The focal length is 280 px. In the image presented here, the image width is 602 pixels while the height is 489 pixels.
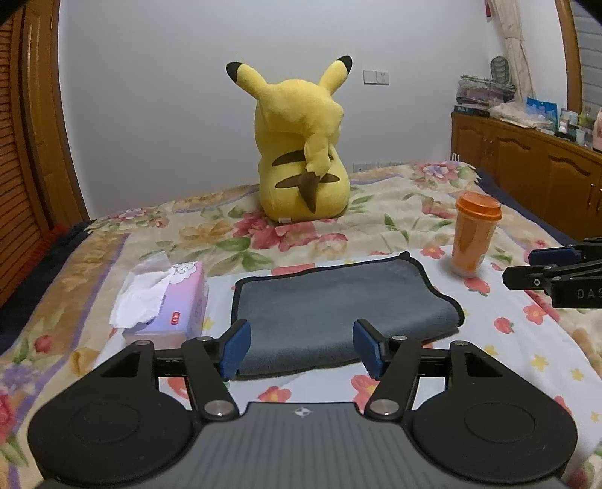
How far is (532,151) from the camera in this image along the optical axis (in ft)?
3.297

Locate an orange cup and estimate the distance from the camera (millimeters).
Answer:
[474,235], 389 millimeters

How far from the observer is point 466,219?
1.275 ft

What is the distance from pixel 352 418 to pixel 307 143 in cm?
61.0

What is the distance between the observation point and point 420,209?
2.380 feet

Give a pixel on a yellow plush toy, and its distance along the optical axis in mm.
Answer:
(301, 151), 626 mm

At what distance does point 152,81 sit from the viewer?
118.9 centimetres

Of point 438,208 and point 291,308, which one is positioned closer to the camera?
point 291,308

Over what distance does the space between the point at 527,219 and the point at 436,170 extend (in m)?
0.426

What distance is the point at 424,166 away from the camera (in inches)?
39.54

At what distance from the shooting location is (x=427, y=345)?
321 millimetres

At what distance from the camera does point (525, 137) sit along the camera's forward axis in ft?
3.349

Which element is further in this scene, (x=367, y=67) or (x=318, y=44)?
(x=367, y=67)

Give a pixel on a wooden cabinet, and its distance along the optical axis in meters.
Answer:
(527, 169), 1.083 meters

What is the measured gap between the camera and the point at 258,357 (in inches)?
11.76

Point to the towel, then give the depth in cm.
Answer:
[339, 301], 39.6 cm

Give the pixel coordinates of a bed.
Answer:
(508,339)

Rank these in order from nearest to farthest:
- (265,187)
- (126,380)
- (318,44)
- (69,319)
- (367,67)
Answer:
(126,380) → (69,319) → (265,187) → (318,44) → (367,67)

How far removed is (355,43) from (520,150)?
113.6 cm

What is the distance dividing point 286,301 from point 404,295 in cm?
17.3

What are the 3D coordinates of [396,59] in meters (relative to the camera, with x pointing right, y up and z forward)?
(0.581, 1.272, 1.362)

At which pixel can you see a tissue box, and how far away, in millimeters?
(177, 301), 335 millimeters

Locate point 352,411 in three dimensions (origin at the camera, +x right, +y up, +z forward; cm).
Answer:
(1.1, -3.6, 5.9)
